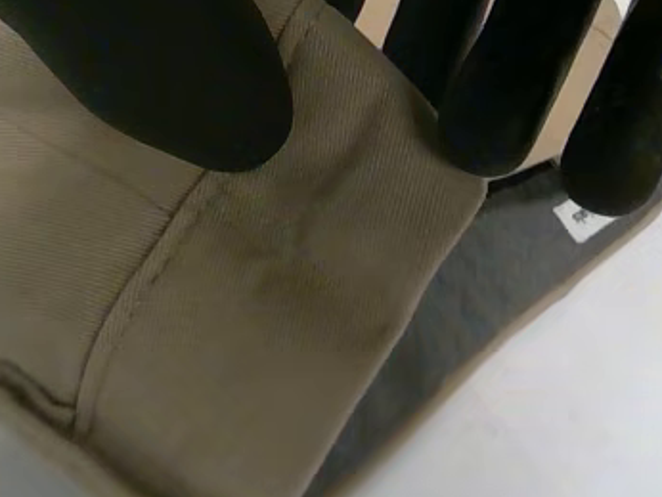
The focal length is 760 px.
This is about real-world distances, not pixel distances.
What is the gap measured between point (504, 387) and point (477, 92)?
13.4 centimetres

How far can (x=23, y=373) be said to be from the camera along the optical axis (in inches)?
6.10

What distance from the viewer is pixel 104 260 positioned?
143 millimetres

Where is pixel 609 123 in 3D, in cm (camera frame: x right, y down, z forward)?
(4.2, -1.9, 10.9)

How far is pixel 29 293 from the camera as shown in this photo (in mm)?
149

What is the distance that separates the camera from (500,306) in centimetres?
24.8

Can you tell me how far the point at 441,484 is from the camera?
0.199 metres

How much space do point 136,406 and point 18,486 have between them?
0.031 m

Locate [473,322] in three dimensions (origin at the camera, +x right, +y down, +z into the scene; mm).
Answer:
(45, 23, 239)

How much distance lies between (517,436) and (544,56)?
0.137m

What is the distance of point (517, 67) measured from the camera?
114 millimetres

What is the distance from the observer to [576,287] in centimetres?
27.2

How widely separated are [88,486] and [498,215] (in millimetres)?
172

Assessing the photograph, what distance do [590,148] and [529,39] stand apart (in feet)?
0.064

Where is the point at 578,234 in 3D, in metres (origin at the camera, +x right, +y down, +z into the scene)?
(0.097, -0.006, 0.290)

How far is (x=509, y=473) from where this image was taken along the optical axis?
0.211m

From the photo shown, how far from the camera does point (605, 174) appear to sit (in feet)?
0.361
